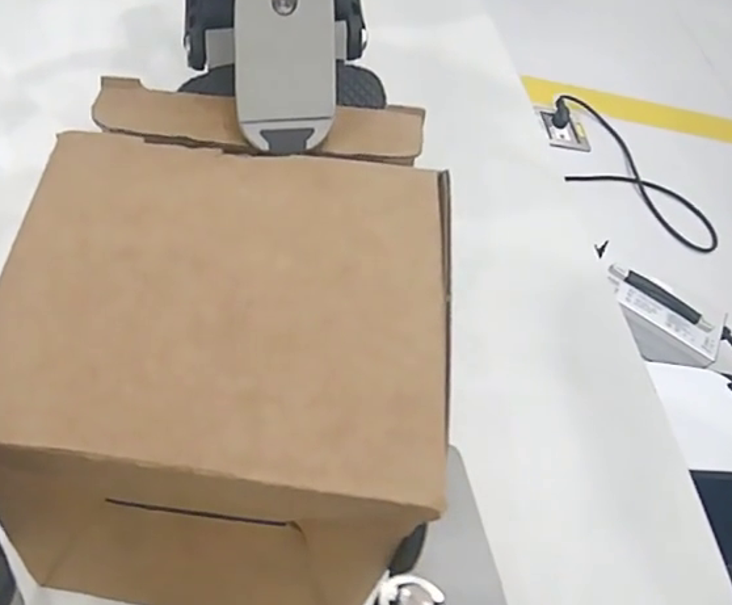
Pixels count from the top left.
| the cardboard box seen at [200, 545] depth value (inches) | 4.4 |
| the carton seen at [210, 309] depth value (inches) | 4.4 |
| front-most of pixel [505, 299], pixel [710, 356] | pixel [505, 299] |
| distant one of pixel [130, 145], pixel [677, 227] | pixel [677, 227] |
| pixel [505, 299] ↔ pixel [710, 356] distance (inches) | 41.6 |
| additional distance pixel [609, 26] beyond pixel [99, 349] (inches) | 77.6 |
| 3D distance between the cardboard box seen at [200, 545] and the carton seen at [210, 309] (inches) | 1.8 |
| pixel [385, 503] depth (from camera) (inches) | 3.9 |
